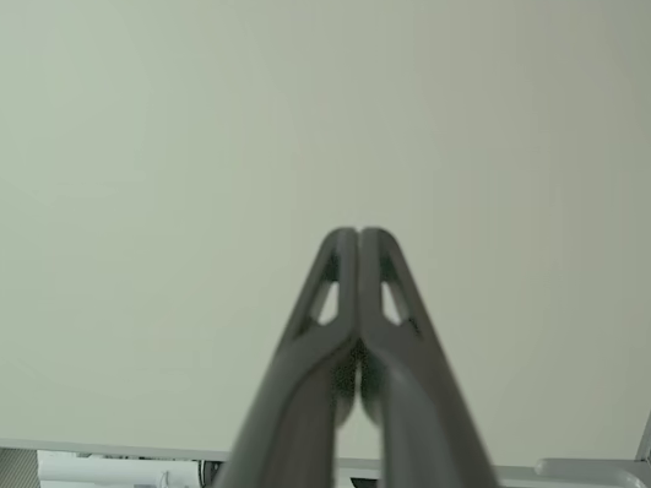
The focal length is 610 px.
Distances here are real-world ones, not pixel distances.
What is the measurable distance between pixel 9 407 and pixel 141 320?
1.089 ft

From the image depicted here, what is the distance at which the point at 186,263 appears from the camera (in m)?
0.867

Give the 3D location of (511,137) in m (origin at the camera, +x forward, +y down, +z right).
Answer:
(0.726, -0.131, 0.229)

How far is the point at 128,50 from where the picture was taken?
0.714 metres

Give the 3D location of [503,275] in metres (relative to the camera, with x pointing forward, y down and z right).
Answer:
(0.833, 0.044, 0.248)

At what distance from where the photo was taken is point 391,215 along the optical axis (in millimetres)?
796

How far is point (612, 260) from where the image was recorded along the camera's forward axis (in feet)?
2.638

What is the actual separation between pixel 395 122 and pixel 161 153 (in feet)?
0.991

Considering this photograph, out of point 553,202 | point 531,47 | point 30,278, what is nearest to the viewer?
point 531,47

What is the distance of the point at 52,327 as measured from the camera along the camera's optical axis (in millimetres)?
955

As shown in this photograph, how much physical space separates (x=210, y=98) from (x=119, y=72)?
11.1cm

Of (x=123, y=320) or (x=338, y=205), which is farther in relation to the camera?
(x=123, y=320)

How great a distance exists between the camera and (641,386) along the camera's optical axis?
919 millimetres

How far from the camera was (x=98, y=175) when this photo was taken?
0.806m

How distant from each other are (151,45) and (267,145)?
0.178 meters

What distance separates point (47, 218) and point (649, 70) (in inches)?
31.43

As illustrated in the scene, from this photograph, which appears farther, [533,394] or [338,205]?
[533,394]

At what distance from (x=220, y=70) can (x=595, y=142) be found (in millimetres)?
466

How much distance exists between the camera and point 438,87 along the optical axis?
0.703 m

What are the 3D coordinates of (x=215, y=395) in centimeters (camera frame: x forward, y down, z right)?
(100.0, 24.4, -17.8)

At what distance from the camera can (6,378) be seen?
102.2cm

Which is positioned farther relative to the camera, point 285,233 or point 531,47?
point 285,233

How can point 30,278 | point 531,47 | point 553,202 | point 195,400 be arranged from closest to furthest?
1. point 531,47
2. point 553,202
3. point 30,278
4. point 195,400
